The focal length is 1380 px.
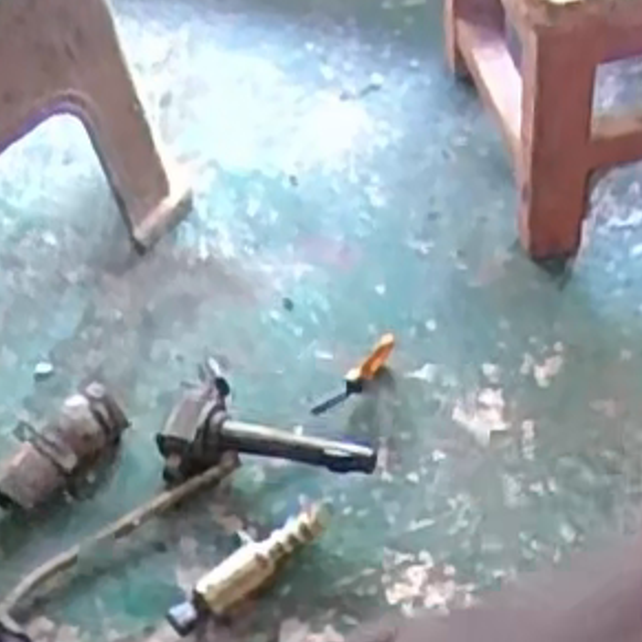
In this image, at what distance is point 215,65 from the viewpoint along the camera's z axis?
45.21 inches

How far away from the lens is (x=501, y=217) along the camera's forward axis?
102.6 cm

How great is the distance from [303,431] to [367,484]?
0.180 ft

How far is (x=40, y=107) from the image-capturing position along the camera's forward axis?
2.988 feet

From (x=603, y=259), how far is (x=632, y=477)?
0.187 meters

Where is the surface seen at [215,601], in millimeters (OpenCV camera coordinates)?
(-65, 172, 846)

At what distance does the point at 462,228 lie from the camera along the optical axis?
1.030 meters

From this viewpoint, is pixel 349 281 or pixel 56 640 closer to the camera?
pixel 56 640

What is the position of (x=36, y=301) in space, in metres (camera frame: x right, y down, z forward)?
(-0.213, -0.015, 1.033)

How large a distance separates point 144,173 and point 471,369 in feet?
0.919

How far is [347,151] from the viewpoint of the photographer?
3.608 ft

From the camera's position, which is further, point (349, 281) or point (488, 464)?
point (349, 281)

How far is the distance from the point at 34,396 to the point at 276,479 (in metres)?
0.189

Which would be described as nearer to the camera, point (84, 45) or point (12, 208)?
point (84, 45)

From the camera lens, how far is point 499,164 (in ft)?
3.571

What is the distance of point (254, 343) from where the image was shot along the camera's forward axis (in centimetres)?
97.9

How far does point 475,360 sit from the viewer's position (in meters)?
0.973

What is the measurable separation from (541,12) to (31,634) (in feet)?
1.656

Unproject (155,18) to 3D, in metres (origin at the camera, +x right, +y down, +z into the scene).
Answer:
(-0.141, -0.257, 1.186)

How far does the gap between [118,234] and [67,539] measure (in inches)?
10.00

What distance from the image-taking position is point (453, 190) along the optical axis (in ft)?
3.487
